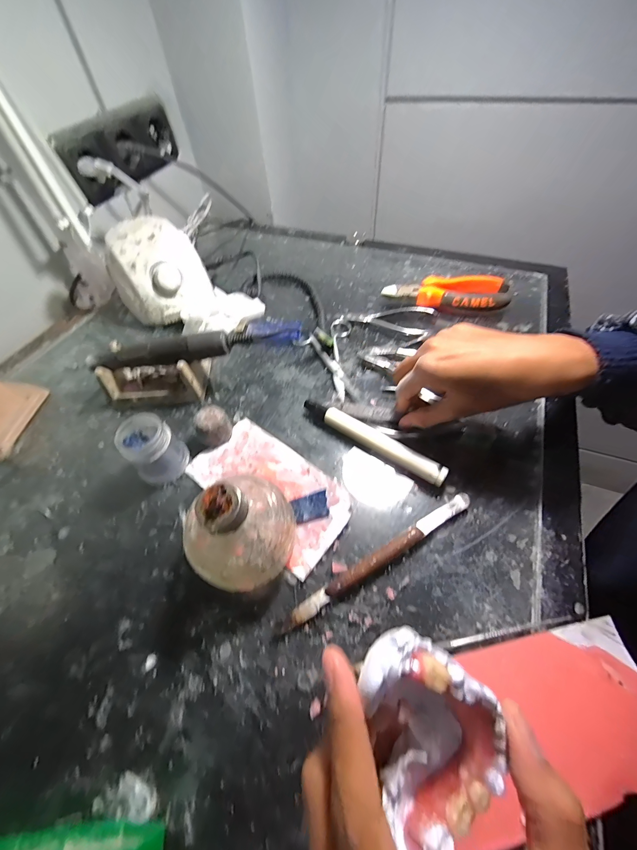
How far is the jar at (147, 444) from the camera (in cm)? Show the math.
Edge pixels: (124, 419), (177, 479)
Physical span parallel to the image plane ~ 6.9 cm
Span in the image = sqrt((177 - 124)**2 + (479 - 419)**2) = 80 px
Focal length ~ 320 px
Depth = focal length * physical span / span in the image = 320 * 6.9 / 80 = 27.6 cm
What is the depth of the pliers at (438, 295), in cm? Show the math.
Edge pixels: (381, 295), (509, 291)
Physical span parallel to the image plane ~ 16.4 cm
Span in the image = sqrt((509 - 381)**2 + (295 - 291)**2) = 128 px
Depth = focal length * physical span / span in the image = 320 * 16.4 / 128 = 41.0 cm
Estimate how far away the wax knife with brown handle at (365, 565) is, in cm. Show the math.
Edge pixels: (276, 632), (469, 498)
Physical span parallel to the image plane ~ 17.5 cm
Span in the image = sqrt((469 - 276)**2 + (632 - 498)**2) = 235 px
Depth = focal length * physical span / span in the image = 320 * 17.5 / 235 = 23.8 cm
